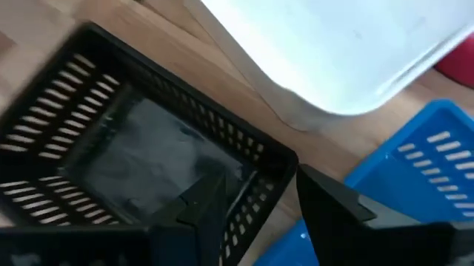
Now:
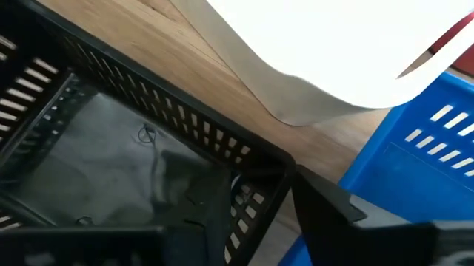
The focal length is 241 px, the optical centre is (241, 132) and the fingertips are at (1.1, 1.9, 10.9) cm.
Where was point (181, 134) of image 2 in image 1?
[211, 134]
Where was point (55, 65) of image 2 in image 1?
[117, 79]
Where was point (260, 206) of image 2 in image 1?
[270, 192]
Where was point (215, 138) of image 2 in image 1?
[237, 138]
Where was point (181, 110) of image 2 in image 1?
[211, 115]
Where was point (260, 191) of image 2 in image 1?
[271, 181]
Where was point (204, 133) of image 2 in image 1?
[229, 134]
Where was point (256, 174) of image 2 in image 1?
[269, 168]
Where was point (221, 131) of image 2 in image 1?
[241, 132]
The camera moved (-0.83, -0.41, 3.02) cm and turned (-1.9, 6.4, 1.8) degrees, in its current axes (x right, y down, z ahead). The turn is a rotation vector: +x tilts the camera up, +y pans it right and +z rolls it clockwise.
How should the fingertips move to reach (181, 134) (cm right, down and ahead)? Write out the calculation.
In image 1: (211, 134)
Lens distortion: small
With the camera's turn undone = (211, 134) rotated by (1.9, -6.4, -1.8) degrees = (183, 127)
Shift in y = 127 − 134 = -7 px, too small to triangulate
Depth ≈ 14.2 cm
Right of the camera = (x − centre x) × depth / focal length = (181 − 241) × 14.2 / 241 = -3.5 cm
Down from the camera = (y − centre y) × depth / focal length = (134 − 132) × 14.2 / 241 = 0.1 cm
From the fingertips = (right, down, depth) − fingertips = (-3.5, 0.1, 14.2) − (1.1, 1.9, 10.9) = (-4.6, -1.8, 3.3) cm
If I closed now, would that point be between the fingertips? no
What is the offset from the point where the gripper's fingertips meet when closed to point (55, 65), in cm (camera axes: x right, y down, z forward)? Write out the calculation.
In image 1: (117, 79)
Lens distortion: small, but there's too little parallax to triangulate reliably
Depth ≈ 14.4 cm
Right of the camera ≈ -11.3 cm
Down from the camera ≈ -4.1 cm
From the fingertips = (right, down, depth) − fingertips = (-11.3, -4.1, 14.4) − (1.1, 1.9, 10.9) = (-12.4, -6.0, 3.5) cm
If I closed now, would that point be between the fingertips? no
